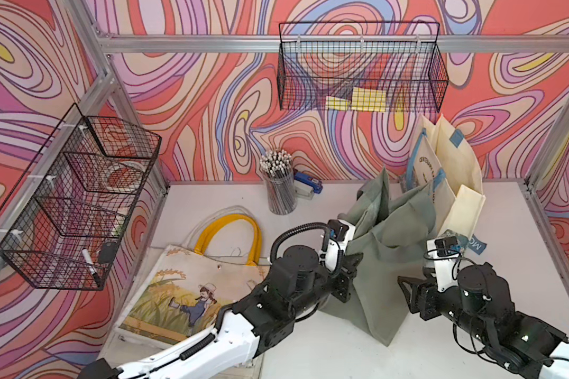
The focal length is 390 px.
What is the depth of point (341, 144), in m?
1.17
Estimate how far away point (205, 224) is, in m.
1.11
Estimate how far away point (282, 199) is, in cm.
110.2
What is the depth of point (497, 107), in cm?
105.8
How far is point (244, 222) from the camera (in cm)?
110.5
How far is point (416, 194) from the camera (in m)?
0.78
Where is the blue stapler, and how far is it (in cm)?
(315, 185), 118.9 cm
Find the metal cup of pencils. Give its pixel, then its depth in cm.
(277, 166), 101.4 cm
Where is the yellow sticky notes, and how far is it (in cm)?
(361, 99), 93.4 cm
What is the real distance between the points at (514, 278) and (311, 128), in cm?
69.0
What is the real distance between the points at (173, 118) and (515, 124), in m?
0.97
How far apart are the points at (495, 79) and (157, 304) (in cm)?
102.2
